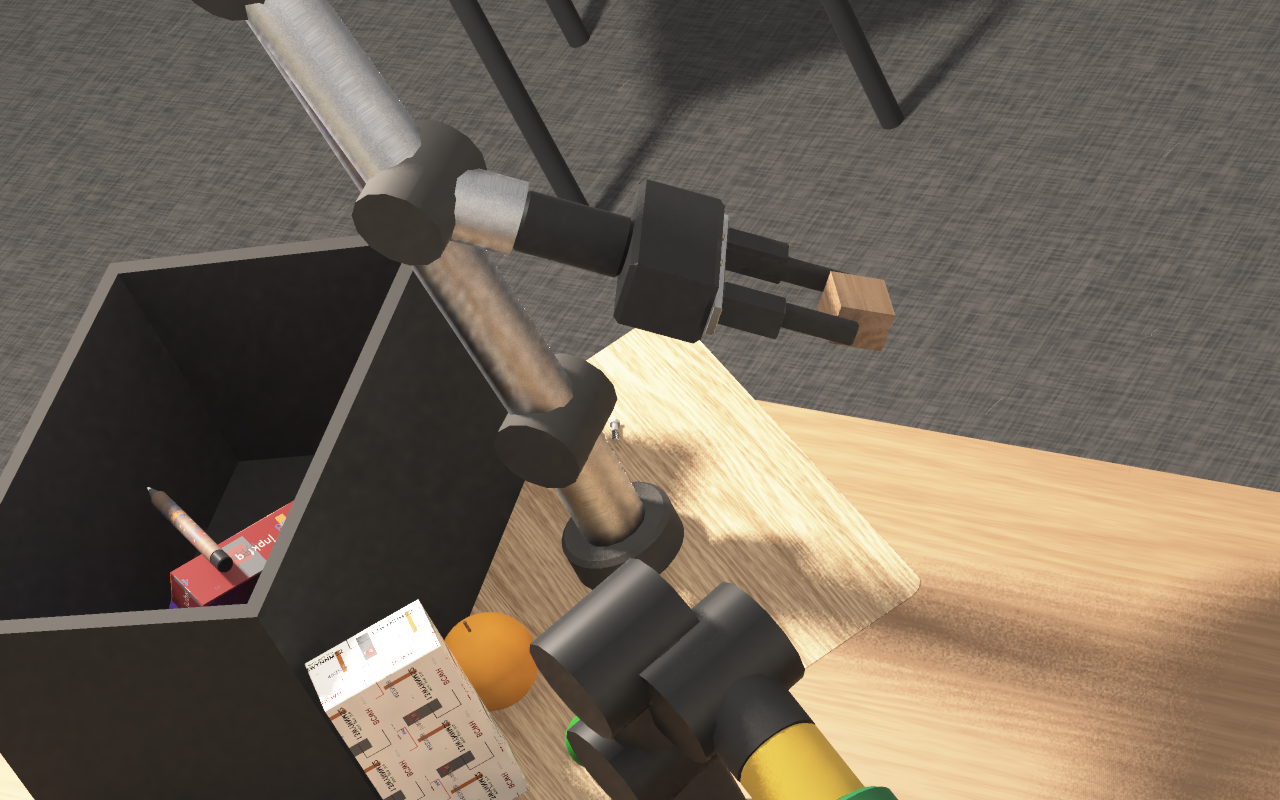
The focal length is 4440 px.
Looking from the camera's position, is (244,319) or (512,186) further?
(244,319)

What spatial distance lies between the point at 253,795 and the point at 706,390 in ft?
1.600

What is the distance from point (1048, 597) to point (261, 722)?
0.579 metres

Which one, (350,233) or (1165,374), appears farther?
(350,233)

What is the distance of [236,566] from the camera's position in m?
3.419

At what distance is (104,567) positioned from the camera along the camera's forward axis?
11.394 feet

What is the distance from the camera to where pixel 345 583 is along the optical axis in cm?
324.5

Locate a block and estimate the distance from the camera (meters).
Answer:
(860, 307), 3.034 meters

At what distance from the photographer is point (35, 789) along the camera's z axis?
3.381m

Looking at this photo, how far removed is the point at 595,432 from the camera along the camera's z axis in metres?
3.274

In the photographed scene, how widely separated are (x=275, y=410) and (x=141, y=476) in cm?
13.0

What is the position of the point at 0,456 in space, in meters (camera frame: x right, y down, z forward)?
(-0.768, 0.068, 5.331)

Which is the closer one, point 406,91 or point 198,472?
point 198,472

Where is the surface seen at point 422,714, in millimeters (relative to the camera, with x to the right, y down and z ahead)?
(-155, 224, 3161)

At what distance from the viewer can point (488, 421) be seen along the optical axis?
3.446 meters

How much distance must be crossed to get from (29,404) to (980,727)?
8.211ft

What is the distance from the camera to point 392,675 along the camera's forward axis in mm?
3134

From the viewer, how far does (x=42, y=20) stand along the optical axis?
6.027 metres
